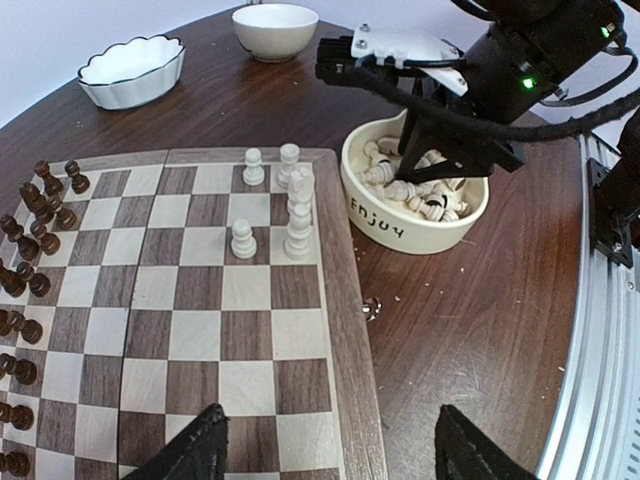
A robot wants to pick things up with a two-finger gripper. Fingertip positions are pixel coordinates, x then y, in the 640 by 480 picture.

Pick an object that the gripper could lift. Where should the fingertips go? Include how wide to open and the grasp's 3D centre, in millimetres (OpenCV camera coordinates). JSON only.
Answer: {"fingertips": [[223, 246], [264, 243]], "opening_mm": 26, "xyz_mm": [-54, -3, 208]}

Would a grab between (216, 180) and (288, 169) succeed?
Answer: No

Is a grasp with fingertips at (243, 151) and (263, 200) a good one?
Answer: Yes

